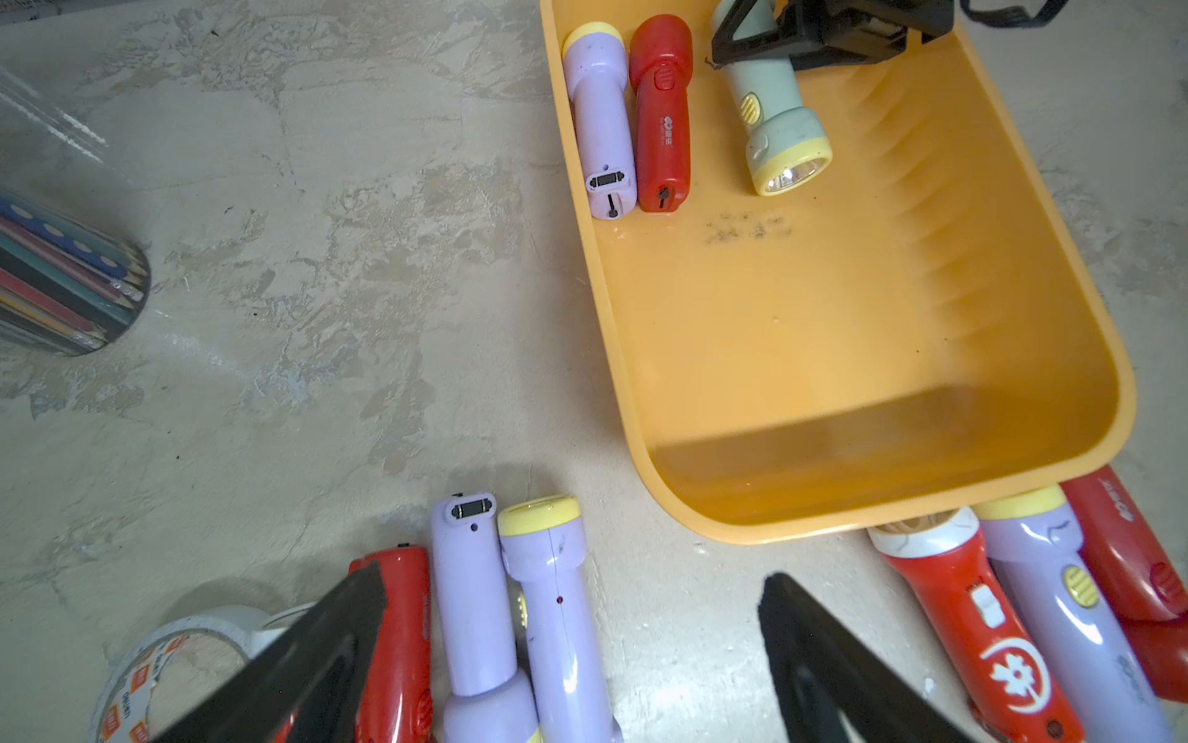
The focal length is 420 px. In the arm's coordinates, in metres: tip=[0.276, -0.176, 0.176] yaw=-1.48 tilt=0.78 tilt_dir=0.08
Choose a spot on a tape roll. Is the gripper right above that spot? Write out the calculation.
Tape roll: at (161, 664)
Spot straight below the gripper: (576, 546)
Error right in the image ≈ -0.224 m
Error up in the image ≈ -0.057 m
Image right, in the arm's axes = (cos(yaw), sin(yaw)) = (cos(-1.48), sin(-1.48)) = (0.091, -0.996)
Image up, in the arm's axes = (-sin(yaw), cos(yaw)) = (0.996, 0.091)
Move = error right × image right + error up × image up = -0.224 × (0.091, -0.996) + (-0.057) × (0.996, 0.091) = (-0.077, 0.218) m
New position = tip + move = (0.276, -0.176) + (-0.077, 0.218) = (0.199, 0.042) m
Length of the move = √((-0.077)² + 0.218²) = 0.231 m
Lined up (within 0.02 m)? 0.231 ≥ 0.02, so no
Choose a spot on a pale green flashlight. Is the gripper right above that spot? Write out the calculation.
Pale green flashlight: at (767, 121)
Spot straight below the gripper: (576, 546)
Error right in the image ≈ 0.122 m
Error up in the image ≈ 0.235 m
Image right, in the arm's axes = (cos(yaw), sin(yaw)) = (cos(-1.48), sin(-1.48)) = (0.091, -0.996)
Image up, in the arm's axes = (-sin(yaw), cos(yaw)) = (0.996, 0.091)
Move = error right × image right + error up × image up = 0.122 × (0.091, -0.996) + 0.235 × (0.996, 0.091) = (0.245, -0.100) m
New position = tip + move = (0.276, -0.176) + (0.245, -0.100) = (0.521, -0.276) m
Length of the move = √(0.245² + (-0.100)²) = 0.265 m
Lined up (within 0.02 m)? 0.265 ≥ 0.02, so no
